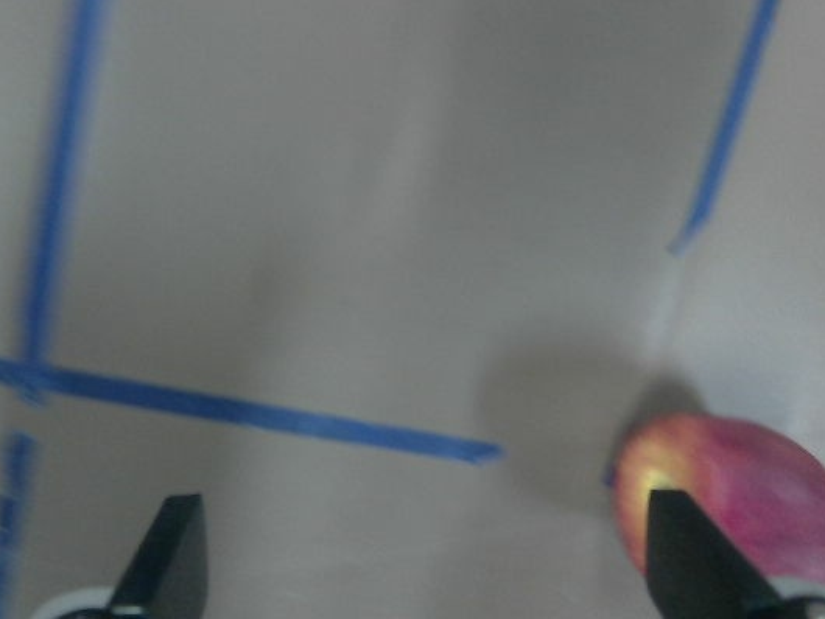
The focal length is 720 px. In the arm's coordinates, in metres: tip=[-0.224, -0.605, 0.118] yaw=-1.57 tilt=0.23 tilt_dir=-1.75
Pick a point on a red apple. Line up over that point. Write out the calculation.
Red apple: at (768, 493)
Where the gripper would land: (328, 349)
Error right in the picture ≈ 0.156 m
Error up in the picture ≈ -0.055 m
Picture right, in the arm's axes = (cos(yaw), sin(yaw)) = (cos(-1.57), sin(-1.57)) = (0.001, -1.000)
Picture up, in the arm's axes = (-sin(yaw), cos(yaw)) = (1.000, 0.001)
Move = error right × picture right + error up × picture up = 0.156 × (0.001, -1.000) + (-0.055) × (1.000, 0.001) = (-0.055, -0.156) m
Goal = tip + move = (-0.224, -0.605) + (-0.055, -0.156) = (-0.279, -0.761) m
Distance to move = √((-0.055)² + (-0.156)²) = 0.165 m
Already lined up (within 0.02 m)? 0.165 ≥ 0.02, so no
